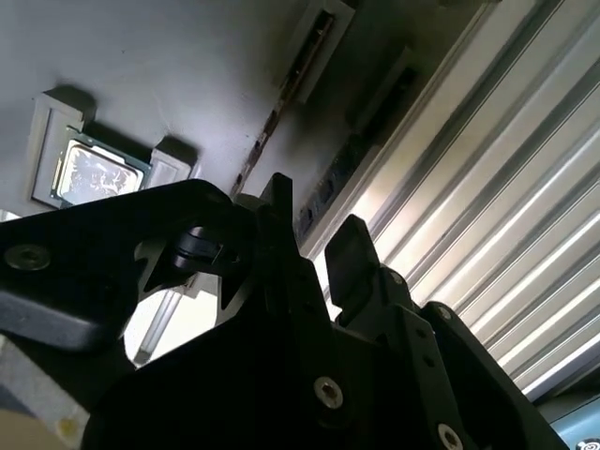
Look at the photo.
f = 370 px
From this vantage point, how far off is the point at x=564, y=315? 23.4 cm
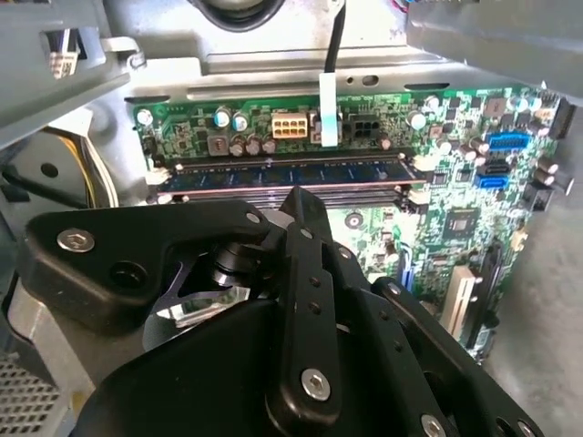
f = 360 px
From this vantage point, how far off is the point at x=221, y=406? 5.9 cm
